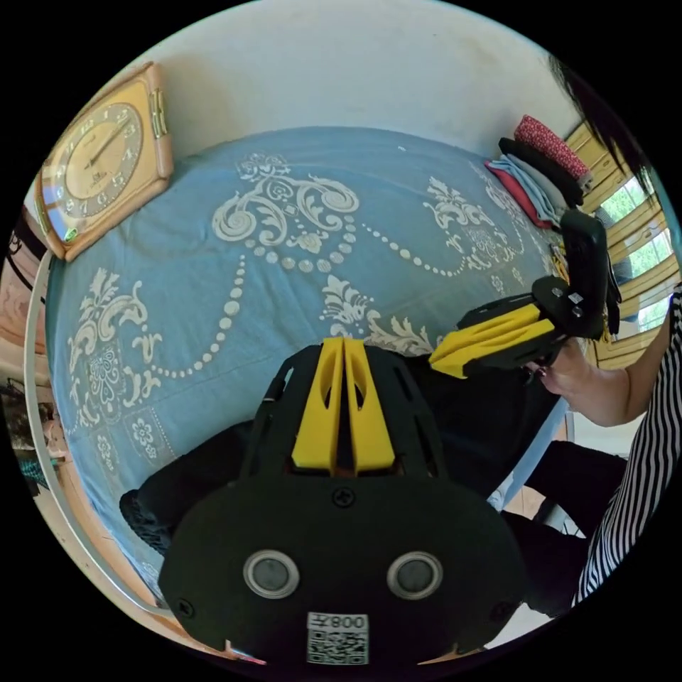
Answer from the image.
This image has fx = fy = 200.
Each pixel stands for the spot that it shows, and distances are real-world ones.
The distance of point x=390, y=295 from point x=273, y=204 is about 25 cm.
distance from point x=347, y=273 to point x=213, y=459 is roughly 30 cm
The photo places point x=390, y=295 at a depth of 29 cm.
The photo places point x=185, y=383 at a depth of 21 cm.
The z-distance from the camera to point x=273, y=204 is 28 cm.
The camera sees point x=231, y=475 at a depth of 18 cm.
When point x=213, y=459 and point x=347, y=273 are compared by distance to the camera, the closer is point x=213, y=459.
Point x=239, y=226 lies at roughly 26 cm from the camera.
